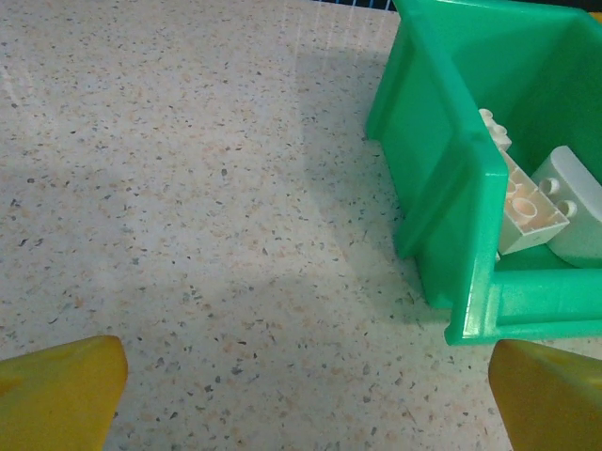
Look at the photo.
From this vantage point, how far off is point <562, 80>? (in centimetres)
I'd say 21.2 centimetres.
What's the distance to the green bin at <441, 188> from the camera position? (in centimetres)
The green bin at <441, 188> sits about 14.5 centimetres away.
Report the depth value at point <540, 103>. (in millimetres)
Looks like 229 millimetres.
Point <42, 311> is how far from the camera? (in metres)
Approximately 0.150 metres.
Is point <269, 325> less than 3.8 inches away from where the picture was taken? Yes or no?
No.
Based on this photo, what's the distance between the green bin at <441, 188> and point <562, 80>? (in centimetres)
About 13.8 centimetres apart.
